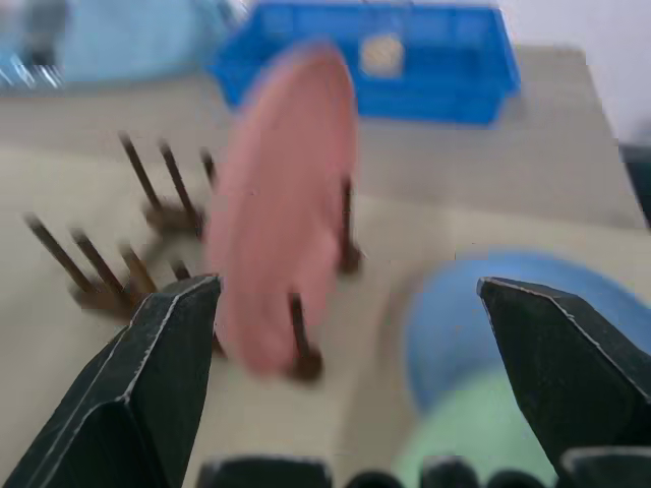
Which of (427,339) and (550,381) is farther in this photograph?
(427,339)

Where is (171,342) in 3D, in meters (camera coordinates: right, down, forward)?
(-0.027, 0.017, 0.071)

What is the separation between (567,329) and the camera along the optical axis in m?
0.071

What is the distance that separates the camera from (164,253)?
14.16 inches

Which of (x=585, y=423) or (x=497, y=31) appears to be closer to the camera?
(x=585, y=423)

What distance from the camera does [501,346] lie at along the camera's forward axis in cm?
9.4

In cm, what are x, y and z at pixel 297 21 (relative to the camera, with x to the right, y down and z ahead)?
(-3.6, -31.9, 57.0)

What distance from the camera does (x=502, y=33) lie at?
48.9 centimetres

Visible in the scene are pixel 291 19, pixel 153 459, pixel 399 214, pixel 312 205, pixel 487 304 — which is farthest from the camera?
pixel 291 19

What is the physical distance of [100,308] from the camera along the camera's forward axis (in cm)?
31.1

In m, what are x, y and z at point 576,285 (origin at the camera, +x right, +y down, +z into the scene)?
(0.192, 0.030, 0.302)

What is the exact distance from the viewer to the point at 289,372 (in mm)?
271

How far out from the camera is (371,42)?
19.67 inches

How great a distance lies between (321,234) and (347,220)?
3.2 cm

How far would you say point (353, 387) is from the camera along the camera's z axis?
10.83 inches

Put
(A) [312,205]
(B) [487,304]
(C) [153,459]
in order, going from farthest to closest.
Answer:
(A) [312,205]
(B) [487,304]
(C) [153,459]

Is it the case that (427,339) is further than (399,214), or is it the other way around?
(399,214)

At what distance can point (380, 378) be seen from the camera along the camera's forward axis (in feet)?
0.915

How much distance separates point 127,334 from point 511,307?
0.078 metres

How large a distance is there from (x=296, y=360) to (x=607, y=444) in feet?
0.733

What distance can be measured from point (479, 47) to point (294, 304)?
18.70 inches

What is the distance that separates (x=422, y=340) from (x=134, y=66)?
1.667ft

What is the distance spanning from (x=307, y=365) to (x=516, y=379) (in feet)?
0.667
